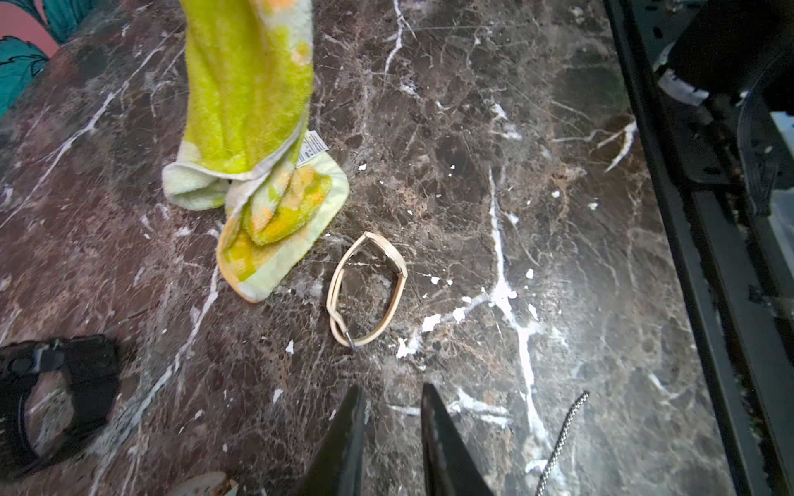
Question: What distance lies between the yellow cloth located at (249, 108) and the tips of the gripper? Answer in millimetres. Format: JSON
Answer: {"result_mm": 186}

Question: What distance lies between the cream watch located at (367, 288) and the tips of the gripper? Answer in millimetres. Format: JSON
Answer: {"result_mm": 115}

